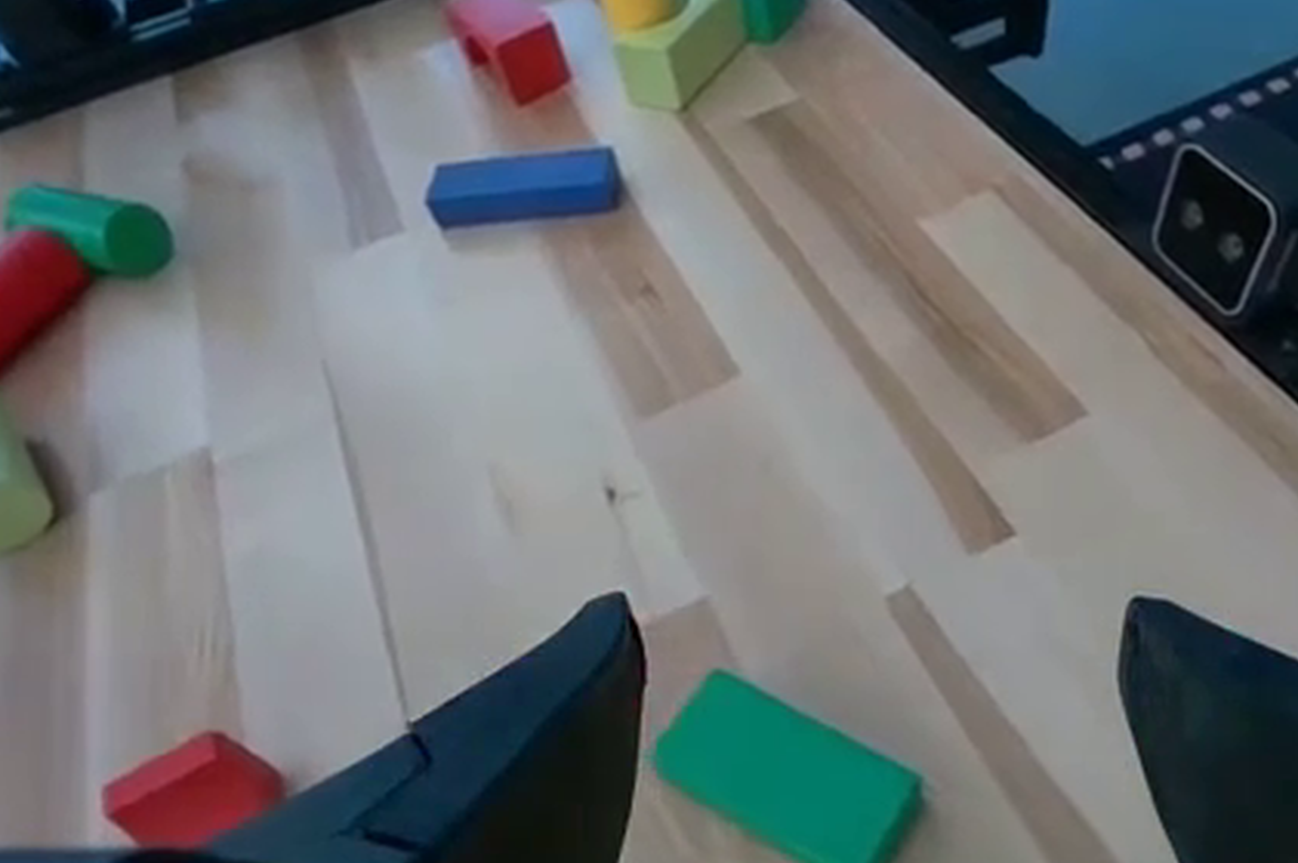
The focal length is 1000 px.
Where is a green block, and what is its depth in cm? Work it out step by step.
Position in the image: (763, 762)
Opposite edges: (679, 712), (899, 842)
Size in the image = √((899 - 679)² + (842 - 712)²) = 256 px
Real size ≈ 6.2 cm
Depth = focal length · real size / size in the image = 1000 · 6.2 / 256 = 24.2 cm
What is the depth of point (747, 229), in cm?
38.2
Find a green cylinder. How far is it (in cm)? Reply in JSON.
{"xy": [118, 229], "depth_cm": 39.6}
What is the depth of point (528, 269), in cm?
38.5
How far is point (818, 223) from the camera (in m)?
0.378
